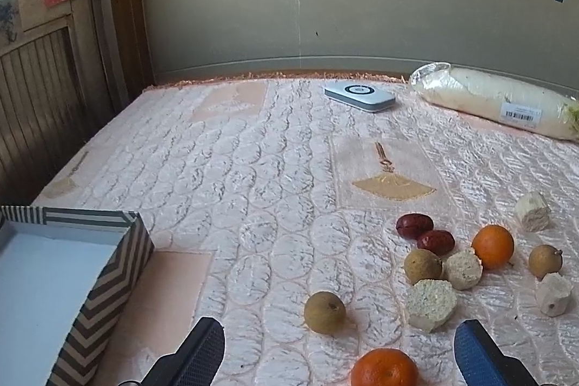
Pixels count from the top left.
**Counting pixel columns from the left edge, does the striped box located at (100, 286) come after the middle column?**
no

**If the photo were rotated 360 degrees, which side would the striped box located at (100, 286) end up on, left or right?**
left

